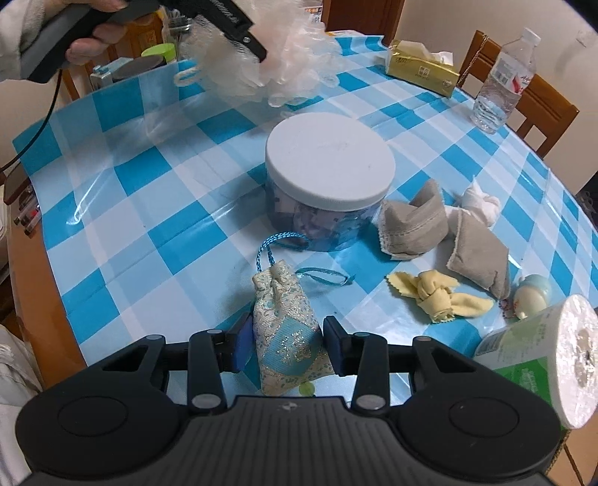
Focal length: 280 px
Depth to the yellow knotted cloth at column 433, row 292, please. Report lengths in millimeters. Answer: 190 millimeters.
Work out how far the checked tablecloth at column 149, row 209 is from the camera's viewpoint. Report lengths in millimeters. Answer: 231 millimeters.
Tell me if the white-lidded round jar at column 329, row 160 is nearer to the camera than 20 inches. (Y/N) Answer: Y.
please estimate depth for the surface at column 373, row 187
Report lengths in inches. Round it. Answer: 7 inches.
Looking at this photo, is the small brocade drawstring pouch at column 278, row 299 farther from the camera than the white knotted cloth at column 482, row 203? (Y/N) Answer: N.
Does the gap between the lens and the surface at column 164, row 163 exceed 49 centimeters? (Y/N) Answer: N.
